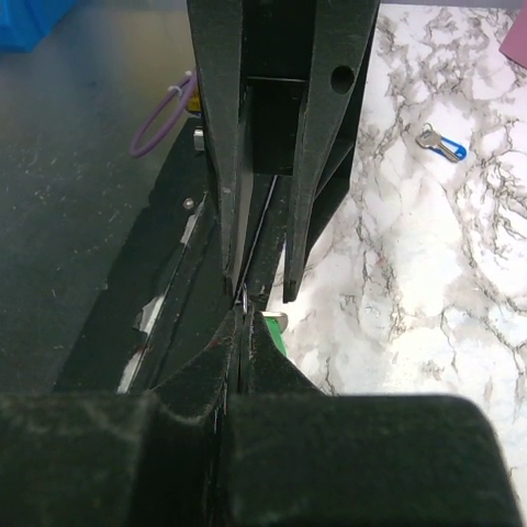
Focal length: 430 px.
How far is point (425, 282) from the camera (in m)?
0.377
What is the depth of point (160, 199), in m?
0.455
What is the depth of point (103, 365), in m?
0.357
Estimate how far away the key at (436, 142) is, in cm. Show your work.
Actual size ≈ 5.4 cm
Endpoints: (421, 132), (461, 159)
Size in the image = √((461 − 421)² + (159 − 132)²) = 48 px
Distance = focal length × actual size / size in the image = 430 × 5.4 / 48 = 48.4 cm
